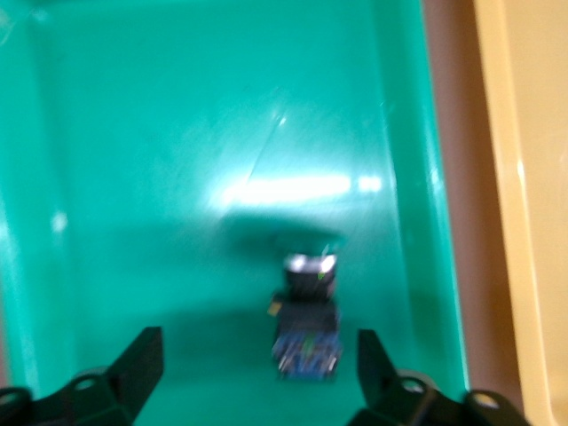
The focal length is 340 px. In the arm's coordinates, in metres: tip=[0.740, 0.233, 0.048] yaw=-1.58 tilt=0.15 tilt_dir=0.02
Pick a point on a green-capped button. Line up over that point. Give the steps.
Green-capped button: pixel (306, 311)
Spot straight below the gripper: (268, 313)
Gap right in the picture ~ 0.022 m
Gap up in the picture ~ 0.006 m
Picture right, in the arm's axes = (cos(yaw), sin(yaw)) = (cos(-1.58), sin(-1.58)) = (-0.009, -1.000)
Picture up, in the arm's axes = (-sin(yaw), cos(yaw)) = (1.000, -0.009)
Move = gap right * picture right + gap up * picture up = 0.022 * (-0.009, -1.000) + 0.006 * (1.000, -0.009) = (0.006, -0.022) m
Target = tip + move = (0.740, 0.233) + (0.006, -0.022) = (0.746, 0.211) m
Length of the move = sqrt(0.006**2 + (-0.022)**2) = 0.023 m
Lined up before the move (within 0.02 m)? 0.023 >= 0.02, so no
